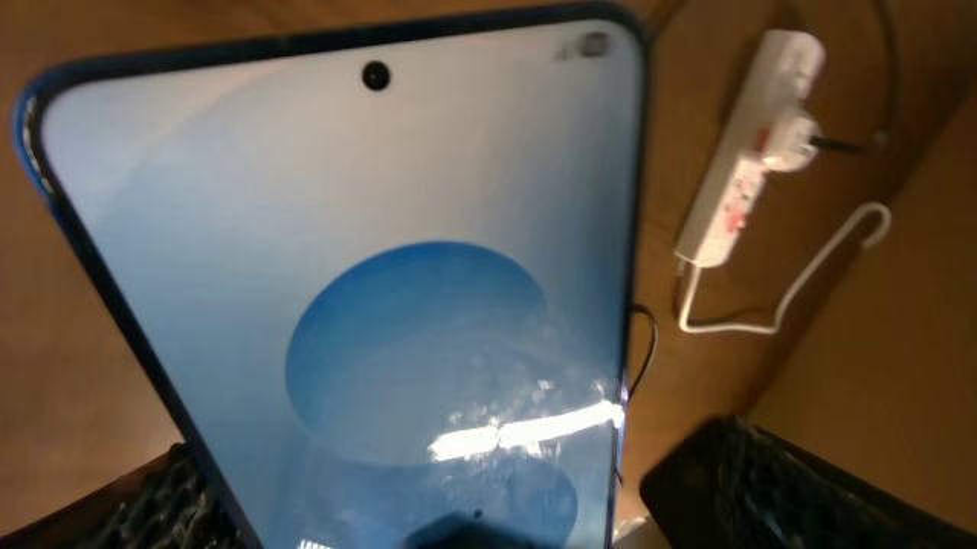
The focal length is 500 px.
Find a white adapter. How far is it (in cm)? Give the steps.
Position in the image: (765, 145)
Opposite edges: (717, 266), (813, 38)
Span in pixels = √((813 − 717)² + (266 − 38)²) = 247 px
True span ≈ 20.3 cm
Depth = focal length × true span ÷ span in pixels = 500 × 20.3 ÷ 247 = 41.1 cm
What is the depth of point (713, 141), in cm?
42.9
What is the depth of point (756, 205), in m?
0.514
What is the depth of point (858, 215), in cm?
66.6
